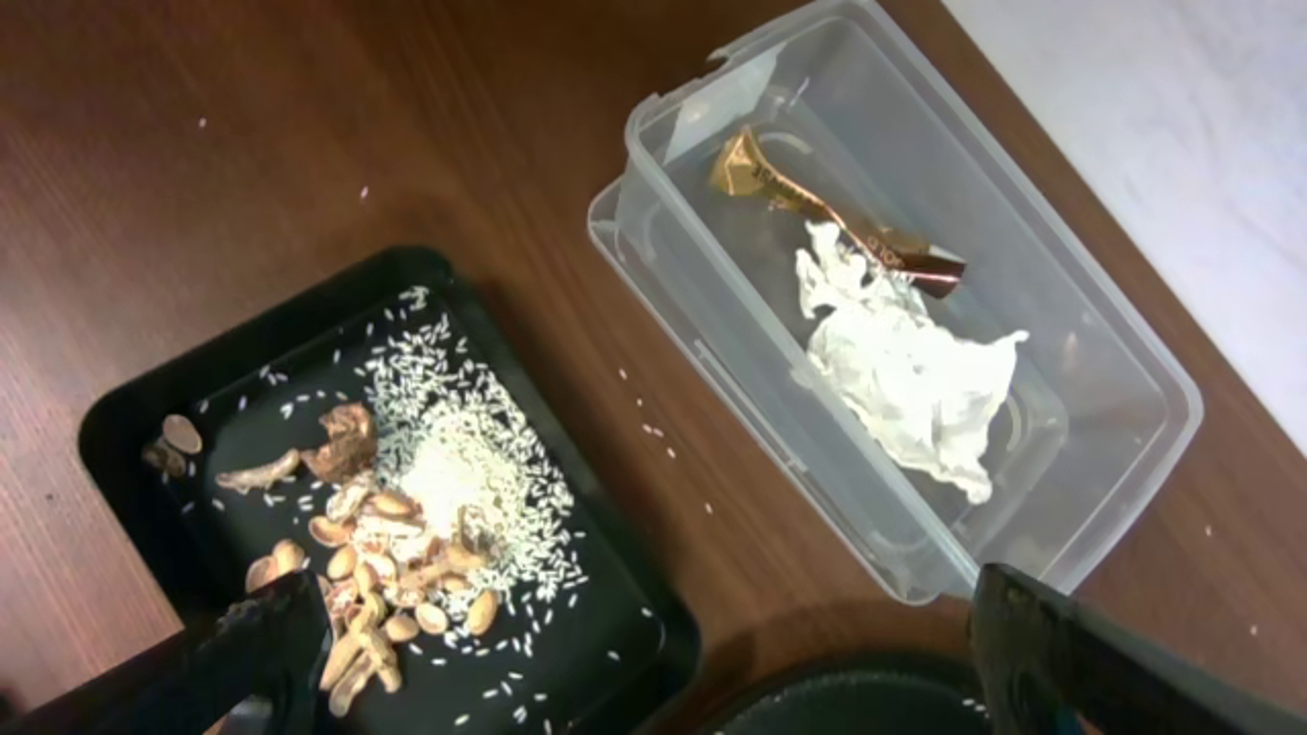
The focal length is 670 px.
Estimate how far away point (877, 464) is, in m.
0.312
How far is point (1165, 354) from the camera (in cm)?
36.5
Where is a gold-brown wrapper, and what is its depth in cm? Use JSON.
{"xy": [746, 176], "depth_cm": 42.5}
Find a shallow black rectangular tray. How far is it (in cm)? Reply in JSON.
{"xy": [197, 542], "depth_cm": 32.7}
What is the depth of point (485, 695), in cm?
33.9
